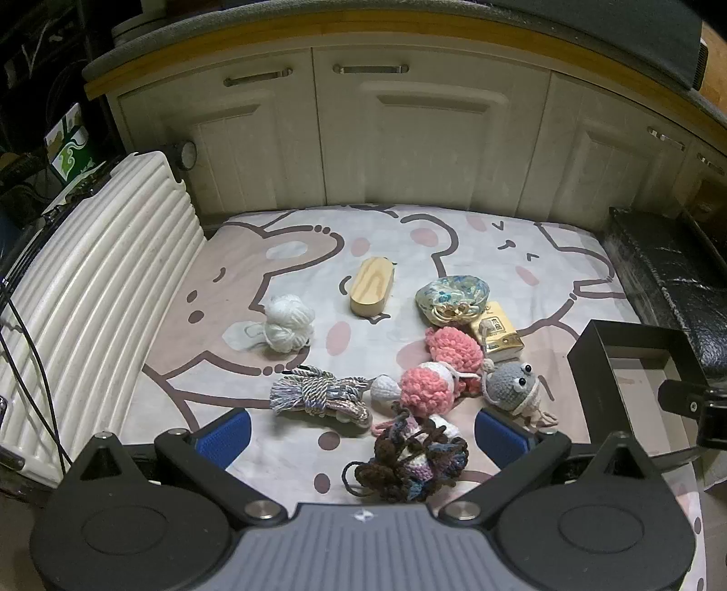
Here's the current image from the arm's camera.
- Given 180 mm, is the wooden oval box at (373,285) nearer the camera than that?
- no
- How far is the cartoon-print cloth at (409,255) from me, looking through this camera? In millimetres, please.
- 475 mm
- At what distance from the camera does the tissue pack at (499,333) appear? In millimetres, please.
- 359 mm
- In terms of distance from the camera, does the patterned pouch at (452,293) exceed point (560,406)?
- yes
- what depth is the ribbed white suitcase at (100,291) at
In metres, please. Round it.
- 0.32 m
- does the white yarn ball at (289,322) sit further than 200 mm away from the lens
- yes
